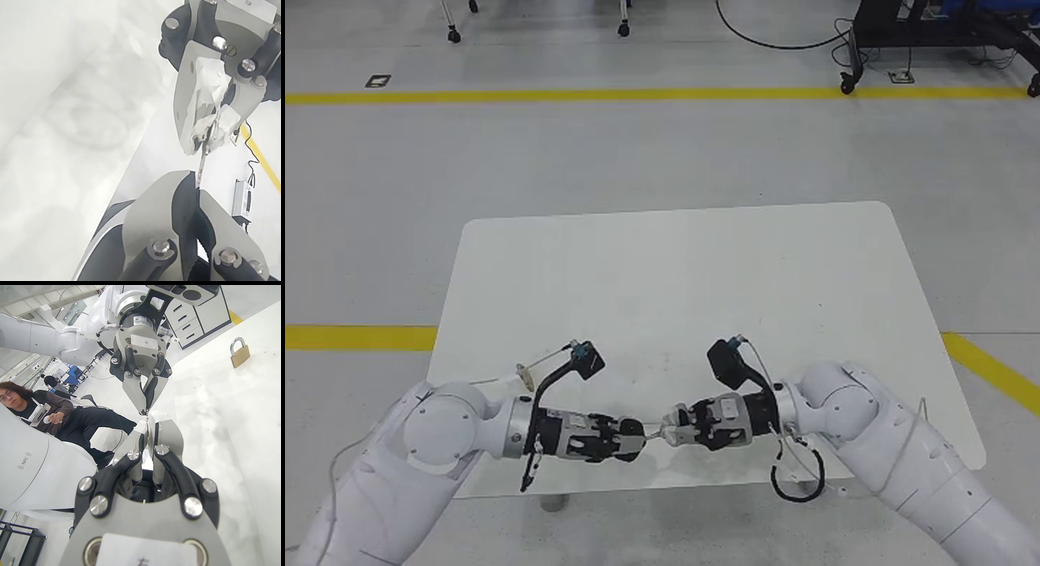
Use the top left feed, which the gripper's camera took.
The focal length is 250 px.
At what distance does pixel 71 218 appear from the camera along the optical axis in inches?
9.86

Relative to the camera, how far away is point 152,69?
386mm

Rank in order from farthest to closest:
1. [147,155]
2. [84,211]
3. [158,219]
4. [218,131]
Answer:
[147,155], [84,211], [218,131], [158,219]

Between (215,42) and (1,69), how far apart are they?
0.610ft

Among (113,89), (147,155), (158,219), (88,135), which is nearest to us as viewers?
(158,219)

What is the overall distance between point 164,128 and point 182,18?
114.3 centimetres

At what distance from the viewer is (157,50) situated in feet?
1.323

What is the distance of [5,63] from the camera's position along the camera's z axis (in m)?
0.253

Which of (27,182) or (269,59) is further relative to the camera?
(27,182)

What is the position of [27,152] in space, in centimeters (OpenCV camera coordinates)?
(-9.5, 1.2, 24.4)

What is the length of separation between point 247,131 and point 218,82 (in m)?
1.867

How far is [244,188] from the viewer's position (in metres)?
1.509

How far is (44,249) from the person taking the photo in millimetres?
227

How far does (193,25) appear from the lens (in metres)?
0.161

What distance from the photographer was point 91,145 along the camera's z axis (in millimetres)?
287

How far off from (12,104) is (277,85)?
211 millimetres

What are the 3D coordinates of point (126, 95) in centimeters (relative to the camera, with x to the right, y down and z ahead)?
(-1.6, -5.4, 33.8)

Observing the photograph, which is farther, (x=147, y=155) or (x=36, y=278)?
(x=147, y=155)

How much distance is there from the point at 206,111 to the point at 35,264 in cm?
19.2

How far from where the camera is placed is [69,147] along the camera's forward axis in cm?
27.0

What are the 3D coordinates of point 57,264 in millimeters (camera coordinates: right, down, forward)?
(-75, 109, 229)

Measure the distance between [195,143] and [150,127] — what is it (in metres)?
1.111

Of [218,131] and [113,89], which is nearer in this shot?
[218,131]
